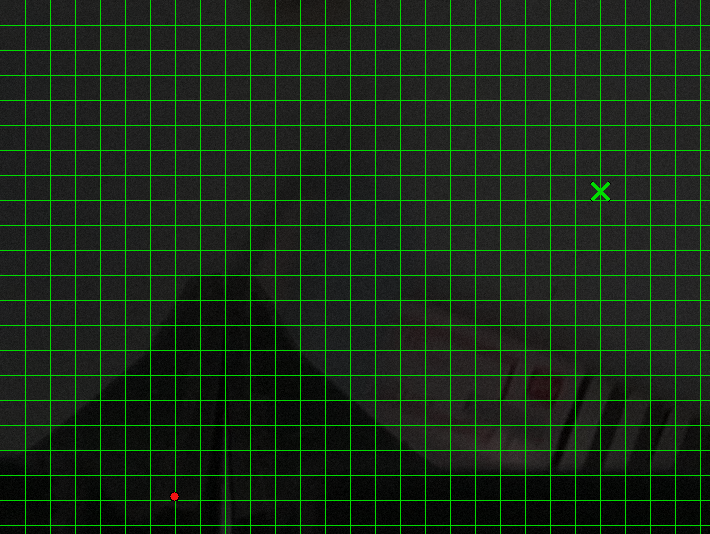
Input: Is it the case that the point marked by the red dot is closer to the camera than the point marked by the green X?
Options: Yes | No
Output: Yes
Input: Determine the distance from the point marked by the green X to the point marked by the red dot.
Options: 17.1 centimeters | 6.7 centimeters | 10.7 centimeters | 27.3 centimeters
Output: 27.3 centimeters
